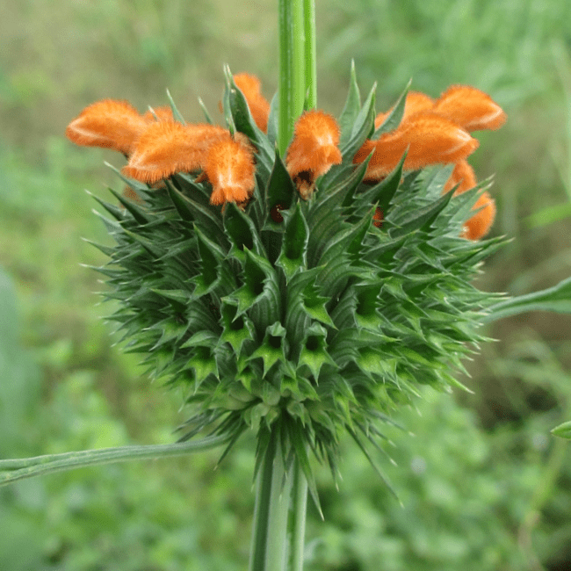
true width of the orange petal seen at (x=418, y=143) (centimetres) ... 0.7
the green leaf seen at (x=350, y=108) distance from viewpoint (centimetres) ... 13.0
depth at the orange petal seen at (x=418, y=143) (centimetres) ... 12.1
